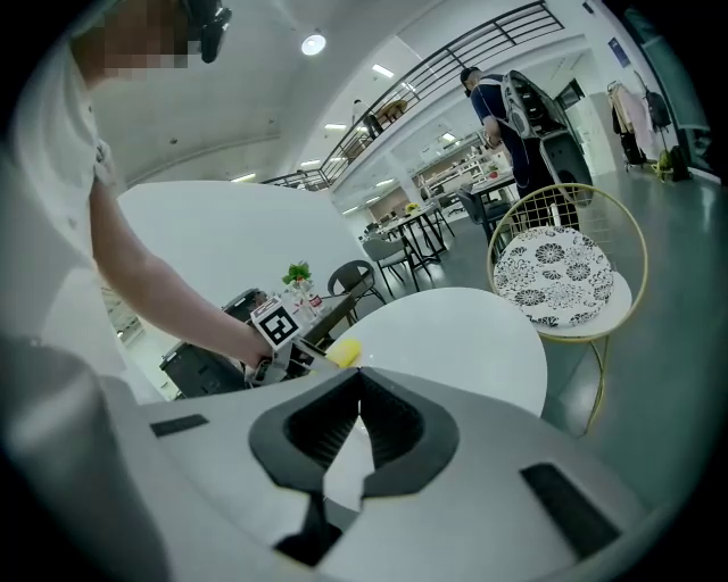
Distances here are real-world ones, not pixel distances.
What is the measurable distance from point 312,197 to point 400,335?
3.807m

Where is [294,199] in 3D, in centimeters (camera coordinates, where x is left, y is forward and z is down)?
(137.0, 306.0, -171.6)

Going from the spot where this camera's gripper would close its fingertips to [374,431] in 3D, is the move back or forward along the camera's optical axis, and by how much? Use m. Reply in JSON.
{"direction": "back", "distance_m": 0.022}

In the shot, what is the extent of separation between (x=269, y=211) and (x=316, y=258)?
3.940ft

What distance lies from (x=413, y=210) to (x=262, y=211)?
2.473m

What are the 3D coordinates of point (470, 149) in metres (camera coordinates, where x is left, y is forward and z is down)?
(-2.505, 3.006, -3.208)

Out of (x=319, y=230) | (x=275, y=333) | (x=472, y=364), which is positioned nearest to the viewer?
(x=472, y=364)

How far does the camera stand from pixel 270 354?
29.3cm

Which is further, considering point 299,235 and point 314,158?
point 314,158

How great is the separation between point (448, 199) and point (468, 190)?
2733 mm

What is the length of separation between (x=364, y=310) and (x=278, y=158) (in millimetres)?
5840

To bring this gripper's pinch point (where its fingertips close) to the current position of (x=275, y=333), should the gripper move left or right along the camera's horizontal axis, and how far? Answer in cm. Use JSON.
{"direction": "left", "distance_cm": 14.6}

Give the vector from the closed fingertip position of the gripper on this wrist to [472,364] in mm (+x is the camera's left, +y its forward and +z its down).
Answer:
(-173, 117, 66)

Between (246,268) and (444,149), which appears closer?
(246,268)

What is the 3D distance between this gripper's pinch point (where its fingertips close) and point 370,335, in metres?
0.377

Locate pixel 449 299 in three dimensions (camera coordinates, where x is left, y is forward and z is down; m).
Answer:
(-0.215, 0.400, 0.033)

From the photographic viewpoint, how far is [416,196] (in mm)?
4012

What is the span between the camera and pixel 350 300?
0.957 meters

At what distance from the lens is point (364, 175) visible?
4528 mm

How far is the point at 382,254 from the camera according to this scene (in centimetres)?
192.8

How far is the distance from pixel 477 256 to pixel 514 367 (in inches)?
84.80

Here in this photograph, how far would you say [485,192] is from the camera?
124.7cm

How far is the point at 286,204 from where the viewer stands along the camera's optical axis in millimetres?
2924

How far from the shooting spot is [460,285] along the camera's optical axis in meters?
1.625

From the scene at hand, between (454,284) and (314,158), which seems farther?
(314,158)

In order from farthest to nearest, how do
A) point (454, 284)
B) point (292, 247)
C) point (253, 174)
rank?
1. point (253, 174)
2. point (292, 247)
3. point (454, 284)

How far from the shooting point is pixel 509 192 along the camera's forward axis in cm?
277.8
